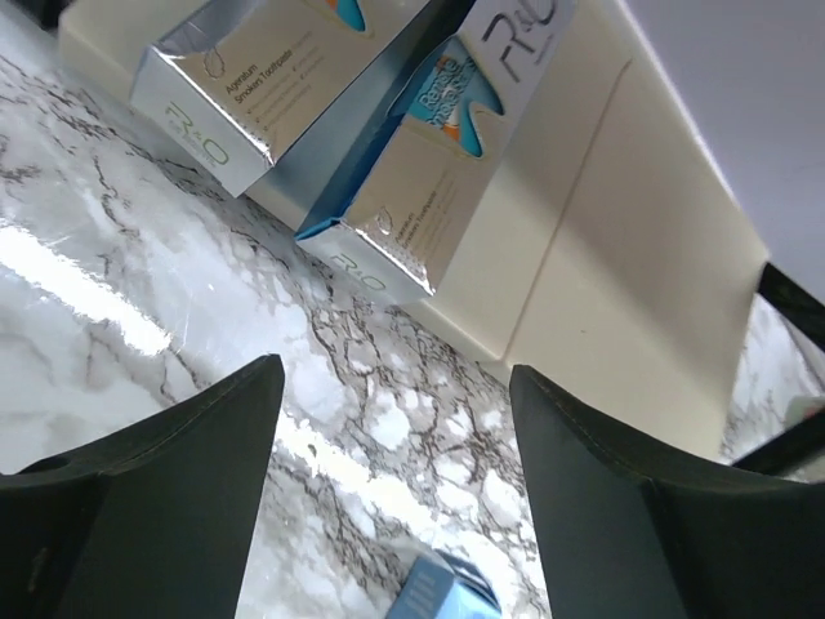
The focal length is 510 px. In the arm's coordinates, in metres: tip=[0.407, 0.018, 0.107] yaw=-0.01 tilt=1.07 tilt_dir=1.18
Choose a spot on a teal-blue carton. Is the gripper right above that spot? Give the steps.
Teal-blue carton: pixel (445, 587)
Going straight down, the gripper lands at: (282, 370)
Offset right in the picture ~ 0.067 m
Offset up in the picture ~ -0.101 m
Picture right, in the arm's axes = (cos(yaw), sin(yaw)) = (cos(-0.01), sin(-0.01)) = (1.000, -0.010)
Picture up, in the arm's axes = (-sin(yaw), cos(yaw)) = (0.010, 1.000)
Move = offset right * picture right + offset up * picture up = 0.067 * (1.000, -0.010) + (-0.101) * (0.010, 1.000) = (0.066, -0.102) m
Goal = tip + move = (0.407, 0.018) + (0.066, -0.102) = (0.473, -0.084) m
Length of the move = sqrt(0.066**2 + (-0.102)**2) = 0.121 m
Lined up (within 0.02 m)? 0.121 >= 0.02, so no
